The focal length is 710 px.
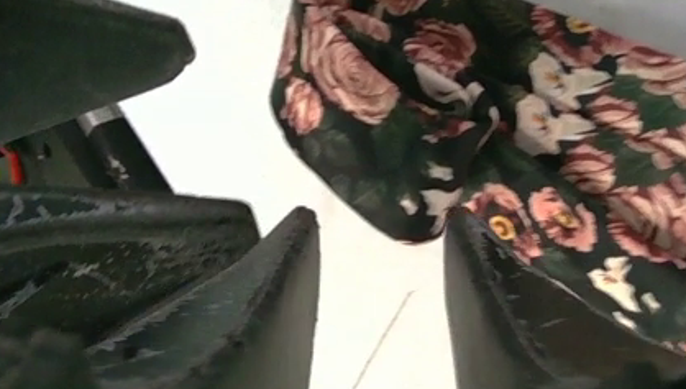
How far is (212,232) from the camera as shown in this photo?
0.399 ft

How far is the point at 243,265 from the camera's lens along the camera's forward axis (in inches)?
4.33

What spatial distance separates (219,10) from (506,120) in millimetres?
105

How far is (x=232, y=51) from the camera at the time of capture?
22.8 centimetres

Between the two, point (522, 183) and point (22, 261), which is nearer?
point (22, 261)

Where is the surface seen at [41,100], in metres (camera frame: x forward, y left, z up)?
(0.152, 0.064, 0.020)

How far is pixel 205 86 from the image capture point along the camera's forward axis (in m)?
0.24

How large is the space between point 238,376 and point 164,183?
0.22 m

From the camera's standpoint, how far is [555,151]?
0.16 meters

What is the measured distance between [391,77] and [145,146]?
15.2 centimetres

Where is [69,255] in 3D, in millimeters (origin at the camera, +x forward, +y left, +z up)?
(107, 40, -9)

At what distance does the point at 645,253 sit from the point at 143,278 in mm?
103

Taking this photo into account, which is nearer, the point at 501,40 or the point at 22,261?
the point at 22,261

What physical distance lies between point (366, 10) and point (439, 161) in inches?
2.13

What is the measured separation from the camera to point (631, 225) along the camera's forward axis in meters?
0.16

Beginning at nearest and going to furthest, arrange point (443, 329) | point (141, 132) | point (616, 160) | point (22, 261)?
point (22, 261) < point (616, 160) < point (443, 329) < point (141, 132)

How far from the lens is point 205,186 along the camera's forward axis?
260mm

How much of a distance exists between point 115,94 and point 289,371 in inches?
3.44

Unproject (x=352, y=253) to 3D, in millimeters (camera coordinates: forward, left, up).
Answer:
(226, -3, -18)

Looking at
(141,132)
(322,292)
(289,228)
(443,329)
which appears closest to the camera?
(289,228)

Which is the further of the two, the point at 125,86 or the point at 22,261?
the point at 125,86

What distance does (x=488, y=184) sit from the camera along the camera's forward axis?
6.85 inches

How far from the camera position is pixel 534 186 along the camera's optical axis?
0.543 feet
